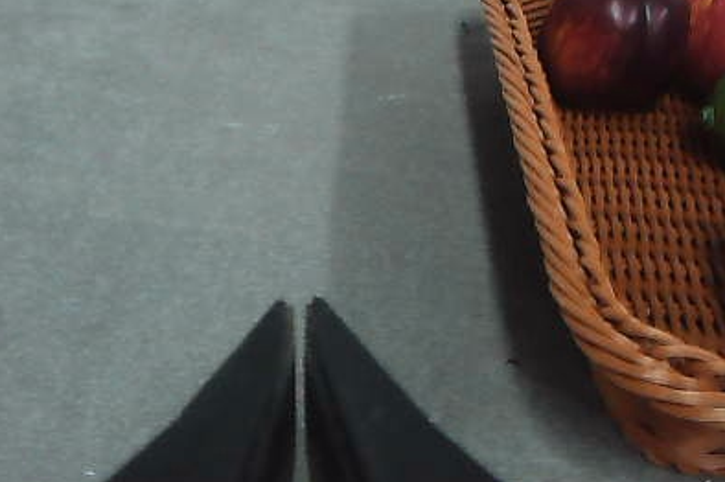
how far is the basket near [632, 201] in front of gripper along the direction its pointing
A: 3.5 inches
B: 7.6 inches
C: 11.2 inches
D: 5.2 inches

B

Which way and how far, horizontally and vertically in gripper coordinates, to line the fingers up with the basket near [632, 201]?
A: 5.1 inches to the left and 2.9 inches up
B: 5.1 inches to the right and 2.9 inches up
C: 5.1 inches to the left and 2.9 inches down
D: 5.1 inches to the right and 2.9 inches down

D

